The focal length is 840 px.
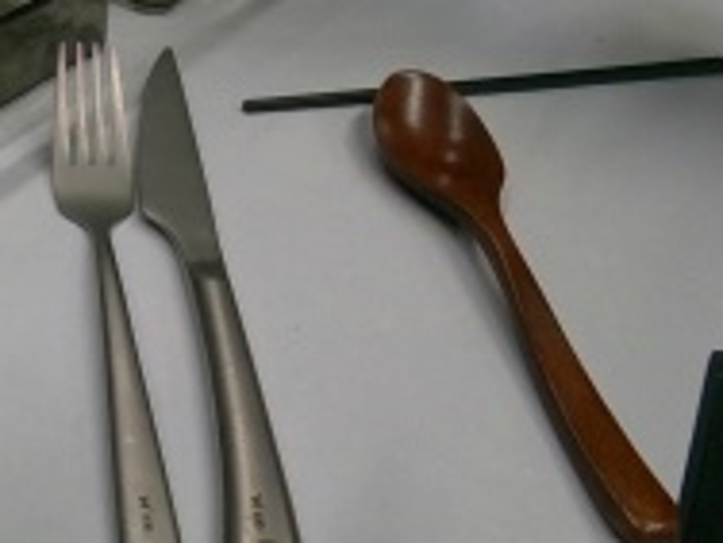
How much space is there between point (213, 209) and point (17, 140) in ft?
0.223

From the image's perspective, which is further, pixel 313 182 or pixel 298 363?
pixel 313 182

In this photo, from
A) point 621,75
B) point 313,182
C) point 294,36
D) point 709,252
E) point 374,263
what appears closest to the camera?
point 374,263

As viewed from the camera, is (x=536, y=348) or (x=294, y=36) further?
(x=294, y=36)

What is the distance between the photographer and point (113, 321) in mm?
200

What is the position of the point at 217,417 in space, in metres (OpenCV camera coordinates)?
(-0.034, 0.034, 0.191)

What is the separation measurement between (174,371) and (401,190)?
11.4cm

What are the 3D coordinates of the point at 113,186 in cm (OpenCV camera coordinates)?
(-7.4, -2.5, 24.2)

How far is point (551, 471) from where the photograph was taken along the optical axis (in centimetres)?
20.8

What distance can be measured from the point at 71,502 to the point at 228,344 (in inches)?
2.25

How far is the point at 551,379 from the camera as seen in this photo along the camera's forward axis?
0.727 ft

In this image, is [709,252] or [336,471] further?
[709,252]

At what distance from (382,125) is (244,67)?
69 mm

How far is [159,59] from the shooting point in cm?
29.9

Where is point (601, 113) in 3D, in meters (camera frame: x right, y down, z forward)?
(0.092, -0.062, 0.359)

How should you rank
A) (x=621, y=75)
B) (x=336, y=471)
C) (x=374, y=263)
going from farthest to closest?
1. (x=621, y=75)
2. (x=374, y=263)
3. (x=336, y=471)

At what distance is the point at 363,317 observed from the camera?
232mm

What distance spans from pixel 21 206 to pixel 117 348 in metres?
0.066

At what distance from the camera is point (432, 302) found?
0.245m

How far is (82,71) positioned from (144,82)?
23mm

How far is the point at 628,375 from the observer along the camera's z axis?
24.2cm

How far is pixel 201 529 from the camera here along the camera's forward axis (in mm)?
169

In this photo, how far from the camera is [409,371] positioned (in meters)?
0.221
